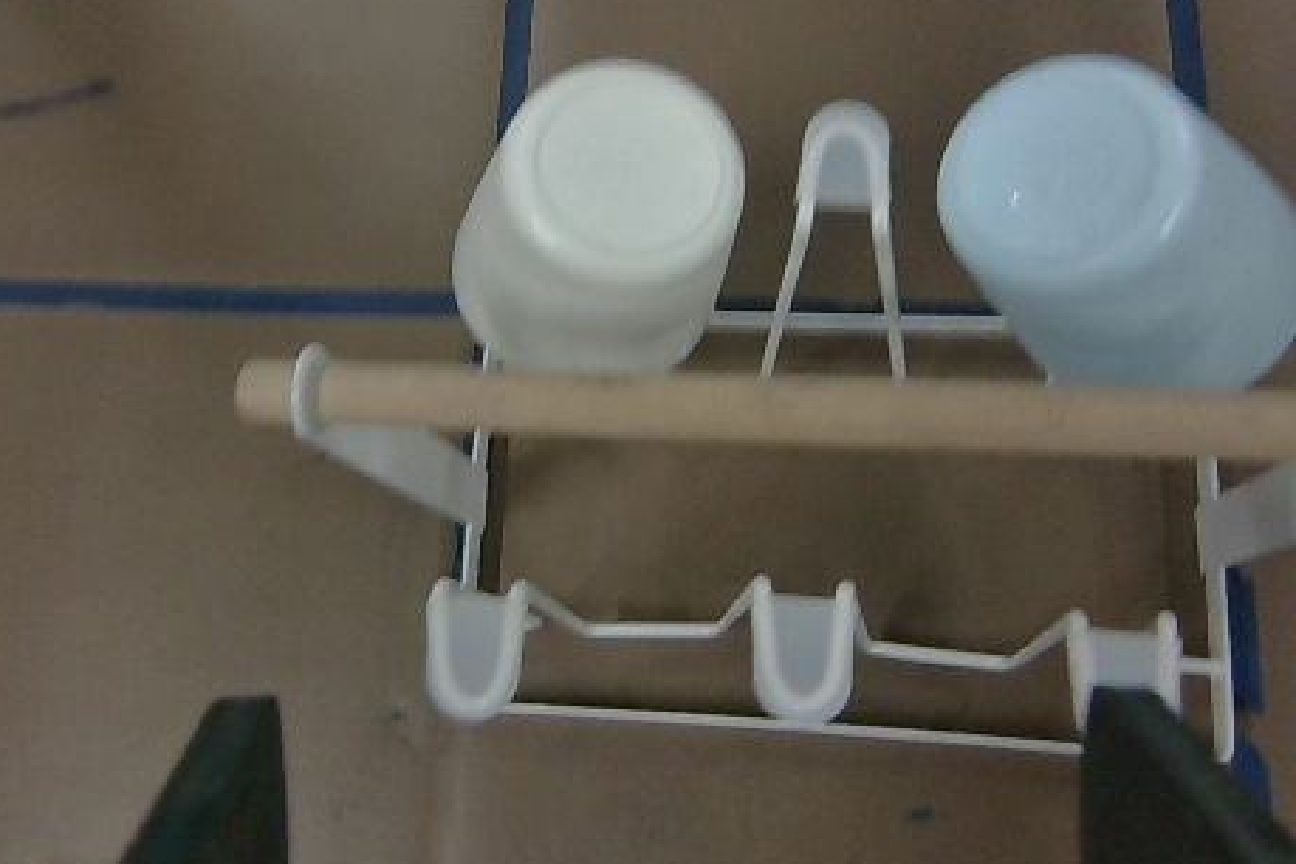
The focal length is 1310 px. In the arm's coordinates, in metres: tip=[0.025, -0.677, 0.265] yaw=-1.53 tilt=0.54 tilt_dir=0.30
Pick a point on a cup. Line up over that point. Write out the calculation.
Cup: pixel (1142, 252)
Spot straight below the gripper: (763, 781)
Gap right in the image: about 0.094 m
Gap up in the image: about 0.099 m
Image right, in the arm's axes = (cos(yaw), sin(yaw)) = (cos(-1.53), sin(-1.53)) = (0.041, -0.999)
Image up, in the arm's axes = (-sin(yaw), cos(yaw)) = (0.999, 0.041)
Move = gap right * image right + gap up * image up = 0.094 * (0.041, -0.999) + 0.099 * (0.999, 0.041) = (0.103, -0.090) m
Goal = tip + move = (0.025, -0.677) + (0.103, -0.090) = (0.128, -0.767) m
Distance to move = sqrt(0.103^2 + (-0.090)^2) = 0.137 m
Lined up to begin with (within 0.02 m)? 0.137 >= 0.02, so no
